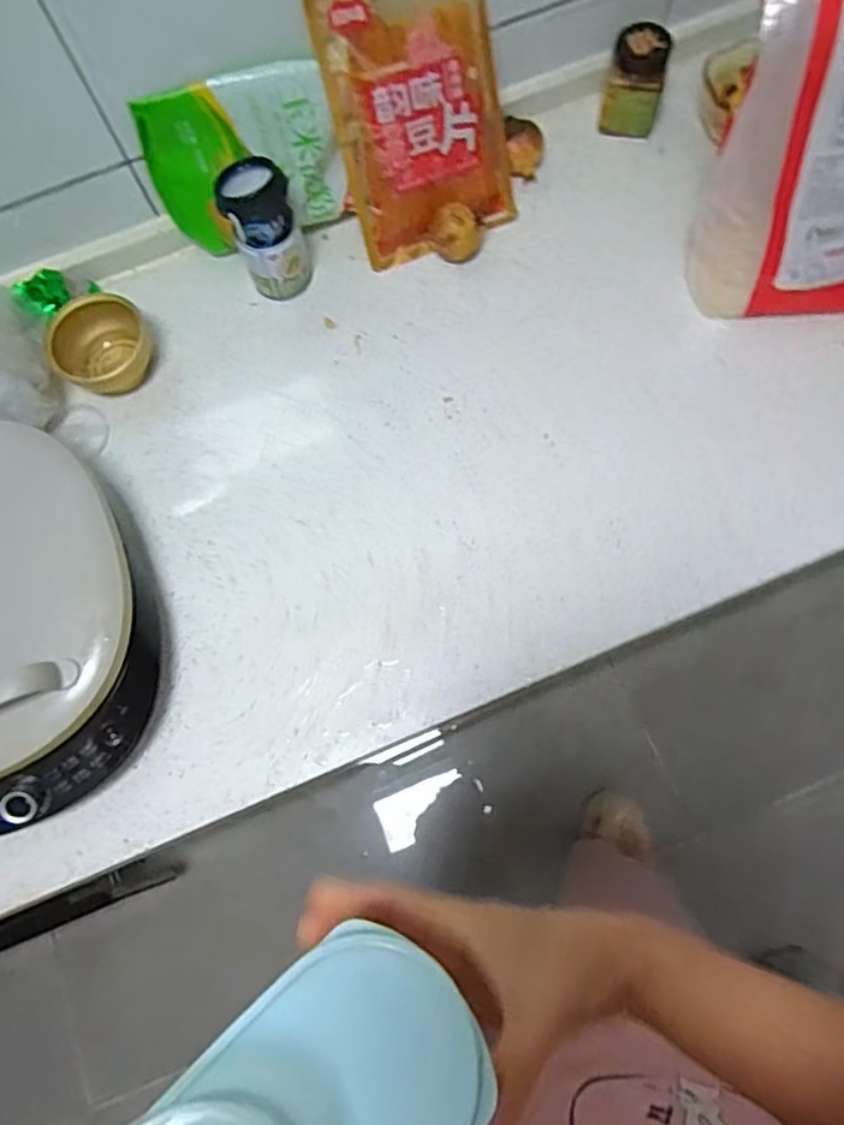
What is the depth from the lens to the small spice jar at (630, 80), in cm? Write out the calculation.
Edges: (647, 21), (624, 138)
Real size parallel to the image plane ≈ 12.9 cm
Apparent size = √((647 − 624)² + (138 − 21)²) = 119 px
Focal length ≈ 690 px
Distance from the camera = focal length × real size ÷ apparent size = 690 × 12.9 ÷ 119 = 74.8 cm
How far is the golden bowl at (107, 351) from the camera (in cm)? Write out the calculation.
Edges: (45, 344), (155, 344)
Real size parallel to the image plane ≈ 11.4 cm
Apparent size = 155 − 45 = 110 px
Distance from the camera = focal length × real size ÷ apparent size = 690 × 11.4 ÷ 110 = 71.5 cm
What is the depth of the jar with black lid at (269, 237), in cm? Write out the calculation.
Edges: (236, 162), (300, 295)
Real size parallel to the image plane ≈ 15.0 cm
Apparent size = √((300 − 236)² + (295 − 162)²) = 148 px
Distance from the camera = focal length × real size ÷ apparent size = 690 × 15.0 ÷ 148 = 69.9 cm
